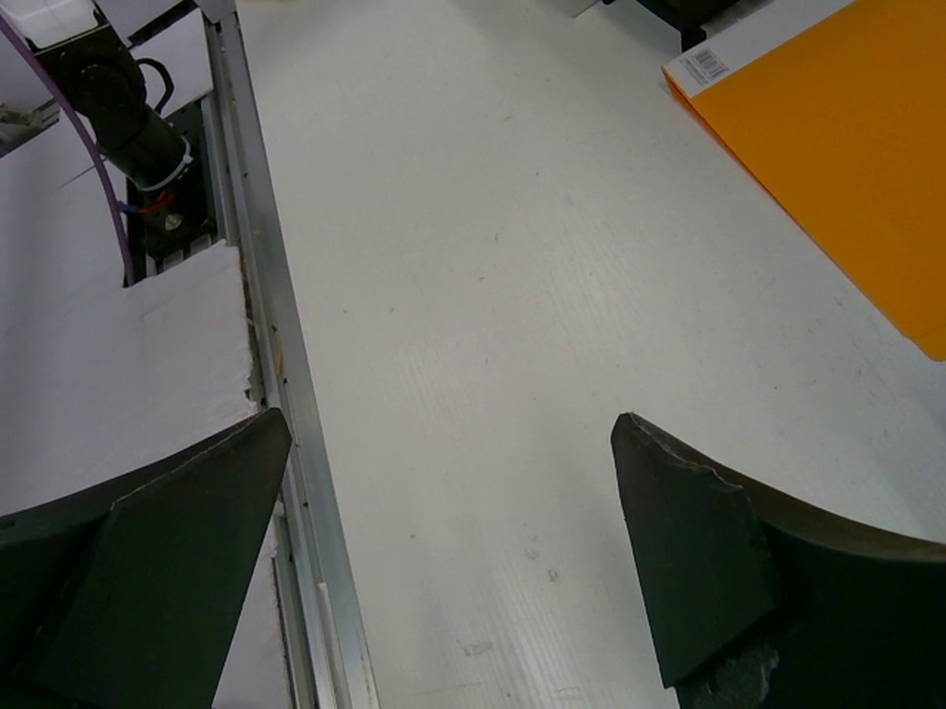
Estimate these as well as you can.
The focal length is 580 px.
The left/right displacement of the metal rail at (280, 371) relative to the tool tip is 134 millimeters left.
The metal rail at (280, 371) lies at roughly 415 millimeters from the camera.
